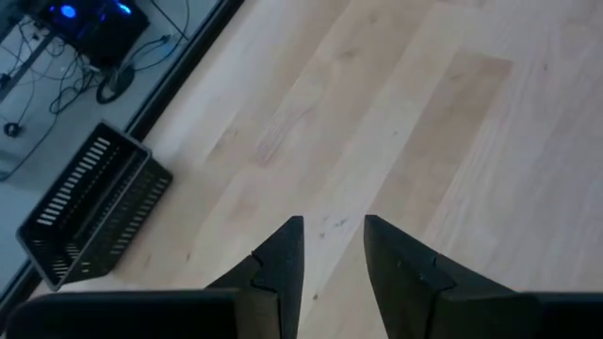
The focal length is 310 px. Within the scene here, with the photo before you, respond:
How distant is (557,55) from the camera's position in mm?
246

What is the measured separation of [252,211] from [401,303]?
232 mm

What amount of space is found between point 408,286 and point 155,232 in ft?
1.04

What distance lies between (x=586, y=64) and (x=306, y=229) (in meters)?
0.26

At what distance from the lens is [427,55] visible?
29.0cm

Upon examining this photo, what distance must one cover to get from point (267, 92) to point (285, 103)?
31 mm

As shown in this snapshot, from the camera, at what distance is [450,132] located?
255mm

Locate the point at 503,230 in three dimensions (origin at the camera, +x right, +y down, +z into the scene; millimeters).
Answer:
(142, 41, 215)

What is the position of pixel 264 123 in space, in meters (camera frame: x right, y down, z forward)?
(-0.043, -0.053, 0.330)

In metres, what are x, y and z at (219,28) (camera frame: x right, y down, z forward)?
(-0.116, -0.197, 0.415)

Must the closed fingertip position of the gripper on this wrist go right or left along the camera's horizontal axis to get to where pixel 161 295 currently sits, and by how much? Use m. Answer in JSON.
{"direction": "left", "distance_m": 0.027}

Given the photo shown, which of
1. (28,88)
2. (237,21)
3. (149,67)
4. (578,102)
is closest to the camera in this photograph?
(578,102)

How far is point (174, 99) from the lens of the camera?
0.40 metres

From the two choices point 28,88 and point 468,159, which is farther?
point 28,88

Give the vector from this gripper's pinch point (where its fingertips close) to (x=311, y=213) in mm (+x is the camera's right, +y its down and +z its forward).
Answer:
(-4, 17, 162)

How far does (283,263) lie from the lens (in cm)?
7.0

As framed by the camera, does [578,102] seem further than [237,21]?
No

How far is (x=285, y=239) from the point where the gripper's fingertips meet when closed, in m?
0.03

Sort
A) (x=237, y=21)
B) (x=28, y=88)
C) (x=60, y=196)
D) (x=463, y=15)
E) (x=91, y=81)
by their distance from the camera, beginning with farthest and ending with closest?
1. (x=28, y=88)
2. (x=91, y=81)
3. (x=237, y=21)
4. (x=60, y=196)
5. (x=463, y=15)

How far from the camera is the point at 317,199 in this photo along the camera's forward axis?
0.903 ft

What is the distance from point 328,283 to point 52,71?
2901 mm

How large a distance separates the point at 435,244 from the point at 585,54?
0.19 metres

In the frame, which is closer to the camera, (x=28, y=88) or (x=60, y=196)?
(x=60, y=196)

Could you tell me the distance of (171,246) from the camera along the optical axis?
0.31m

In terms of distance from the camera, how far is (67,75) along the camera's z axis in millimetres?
2232

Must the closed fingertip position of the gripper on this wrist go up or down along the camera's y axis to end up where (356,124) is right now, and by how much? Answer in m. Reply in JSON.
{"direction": "up", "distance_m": 0.064}

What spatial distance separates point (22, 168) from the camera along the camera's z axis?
203.3cm
